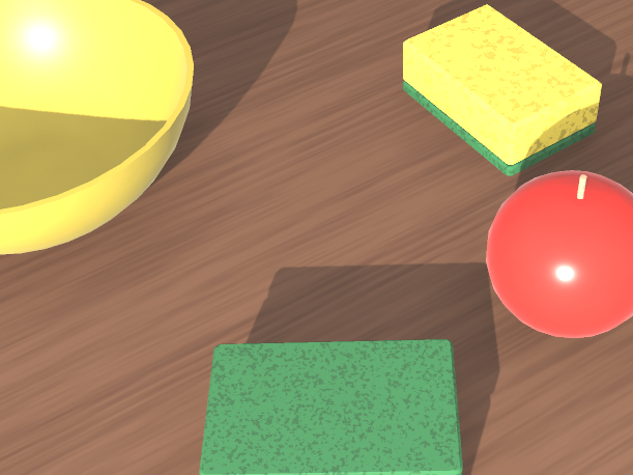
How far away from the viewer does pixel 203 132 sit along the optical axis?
529 mm

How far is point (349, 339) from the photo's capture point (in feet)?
1.410

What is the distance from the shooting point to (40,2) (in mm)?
525

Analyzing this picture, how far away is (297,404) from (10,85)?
25.7 centimetres

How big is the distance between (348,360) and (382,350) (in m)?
0.013

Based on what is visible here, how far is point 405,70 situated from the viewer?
0.530m

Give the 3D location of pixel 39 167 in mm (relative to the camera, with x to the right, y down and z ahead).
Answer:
(-134, -34, 512)

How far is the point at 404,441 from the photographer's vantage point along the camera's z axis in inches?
14.15

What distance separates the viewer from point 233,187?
0.499 meters

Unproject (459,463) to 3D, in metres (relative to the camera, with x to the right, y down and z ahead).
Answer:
(0.048, 0.076, 0.352)

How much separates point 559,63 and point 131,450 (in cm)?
26.7

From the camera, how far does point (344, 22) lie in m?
0.589

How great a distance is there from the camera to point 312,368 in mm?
384

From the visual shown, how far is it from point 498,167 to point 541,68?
0.052 meters

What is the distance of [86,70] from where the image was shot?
0.533 meters

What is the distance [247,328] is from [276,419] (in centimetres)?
7.5

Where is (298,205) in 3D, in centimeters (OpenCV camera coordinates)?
(-0.8, -1.5, 48.7)
